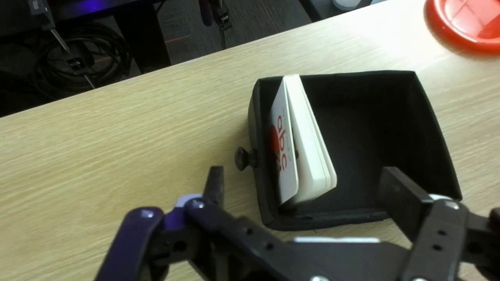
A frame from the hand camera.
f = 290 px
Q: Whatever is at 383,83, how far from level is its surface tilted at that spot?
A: 89 degrees
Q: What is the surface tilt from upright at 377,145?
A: 88 degrees
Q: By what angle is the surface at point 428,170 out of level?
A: 81 degrees
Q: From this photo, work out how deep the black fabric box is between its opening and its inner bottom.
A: 5.8cm
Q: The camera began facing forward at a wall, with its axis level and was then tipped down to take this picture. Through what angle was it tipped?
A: 68 degrees
